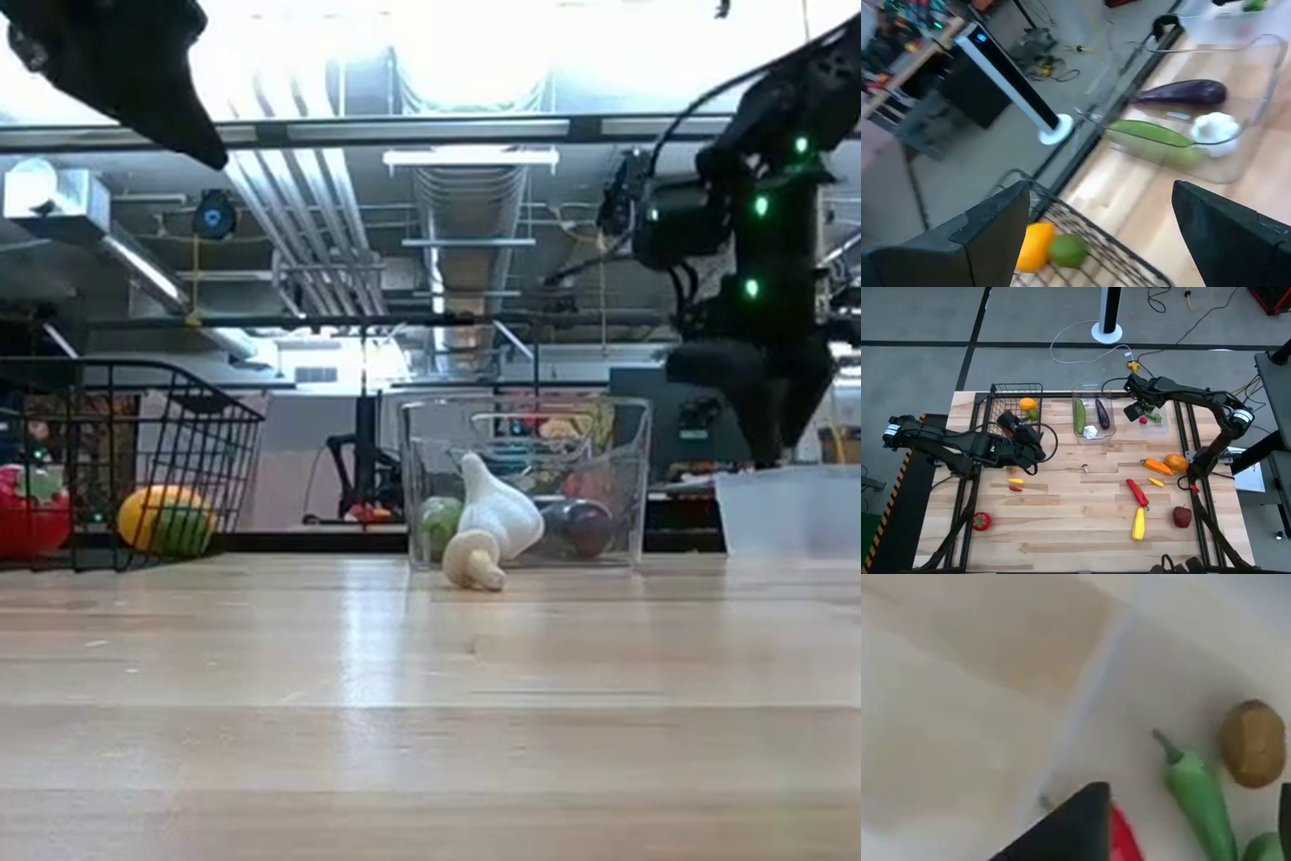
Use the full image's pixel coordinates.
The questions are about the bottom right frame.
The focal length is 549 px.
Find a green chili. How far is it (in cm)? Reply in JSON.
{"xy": [1200, 807], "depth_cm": 18.6}
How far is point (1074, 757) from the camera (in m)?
0.186
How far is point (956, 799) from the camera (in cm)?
17.6
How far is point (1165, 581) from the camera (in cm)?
19.0
